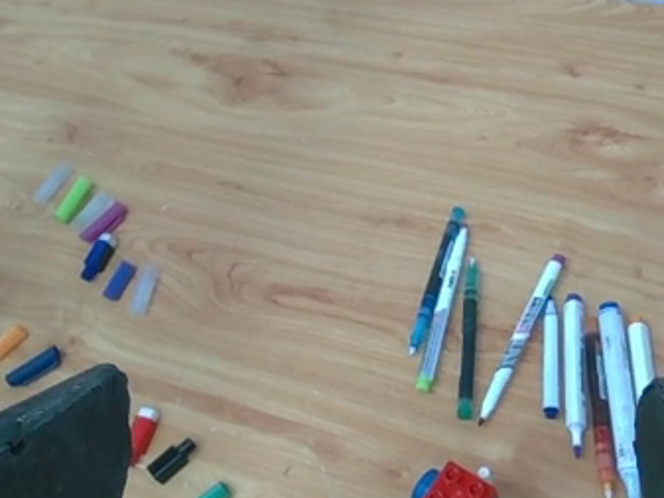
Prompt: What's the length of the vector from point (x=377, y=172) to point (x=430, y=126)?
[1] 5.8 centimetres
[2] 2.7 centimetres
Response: [1]

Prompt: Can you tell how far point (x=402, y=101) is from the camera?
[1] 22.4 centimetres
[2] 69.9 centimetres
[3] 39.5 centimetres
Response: [2]

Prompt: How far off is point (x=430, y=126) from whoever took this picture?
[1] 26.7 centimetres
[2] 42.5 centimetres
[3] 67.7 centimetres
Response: [3]

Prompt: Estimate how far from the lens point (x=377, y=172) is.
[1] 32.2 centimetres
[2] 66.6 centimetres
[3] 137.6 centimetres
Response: [2]

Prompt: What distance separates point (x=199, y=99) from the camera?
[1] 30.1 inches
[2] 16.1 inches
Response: [1]

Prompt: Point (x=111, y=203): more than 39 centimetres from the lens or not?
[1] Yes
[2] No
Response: [1]

